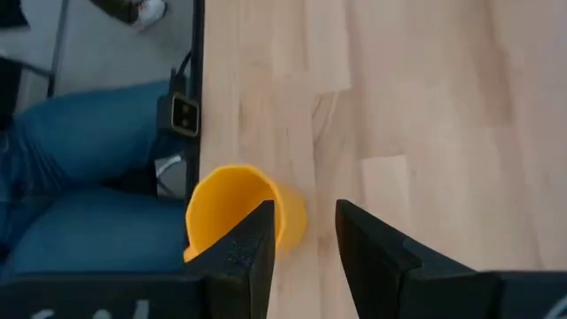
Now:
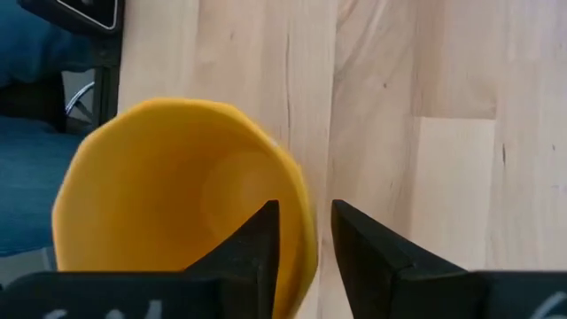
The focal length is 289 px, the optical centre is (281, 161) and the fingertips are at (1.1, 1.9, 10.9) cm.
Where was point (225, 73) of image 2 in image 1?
[255, 150]
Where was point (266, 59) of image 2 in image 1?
[276, 140]
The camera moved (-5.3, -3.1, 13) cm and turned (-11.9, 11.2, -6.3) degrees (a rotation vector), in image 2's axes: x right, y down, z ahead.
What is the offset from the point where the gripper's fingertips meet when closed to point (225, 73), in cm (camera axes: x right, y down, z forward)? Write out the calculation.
Match in image 1: (255, 150)
Lens distortion: small
Corrected for the turn = (255, 150) rotated by (11.9, -11.2, 6.3) degrees = (199, 81)
Parallax in x = 199 - 225 = -26 px
Pixels from centre = 199 - 281 = -82 px
Depth = (focal length * move right - pixels from centre * move ahead) / parallax = (289 * (-5.3) - (-82) * 13) / (-26) = (-1531.7 - (-1066)) / (-26) = -465.7 / (-26) = 17.9 cm
Right of the camera = (x - centre x) * depth / focal length = (225 - 281) * 17.9 / 289 = -3.5 cm
Down from the camera = (y - centre y) * depth / focal length = (73 - 161) * 17.9 / 289 = -5.5 cm
From the fingertips = (right, down, depth) - fingertips = (-3.5, -5.5, 17.9) - (1.1, 1.9, 10.9) = (-4.6, -7.4, 7.0) cm
Is that point where the fingertips would close? no
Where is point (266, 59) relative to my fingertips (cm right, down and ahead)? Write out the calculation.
Match in image 1: (276, 140)
Lens distortion: small
Corrected for the turn = (276, 140) rotated by (11.9, -11.2, 6.3) degrees = (223, 73)
Parallax in x = 223 - 266 = -43 px
Pixels from centre = 223 - 281 = -58 px
Depth = (focal length * move right - pixels from centre * move ahead) / parallax = (289 * (-5.3) - (-58) * 13) / (-43) = (-1531.7 - (-754)) / (-43) = -777.7 / (-43) = 18.1 cm
Right of the camera = (x - centre x) * depth / focal length = (266 - 281) * 18.1 / 289 = -0.9 cm
Down from the camera = (y - centre y) * depth / focal length = (59 - 161) * 18.1 / 289 = -6.4 cm
From the fingertips = (right, down, depth) - fingertips = (-0.9, -6.4, 18.1) - (1.1, 1.9, 10.9) = (-2.0, -8.3, 7.2) cm
Is that point where the fingertips would close? no
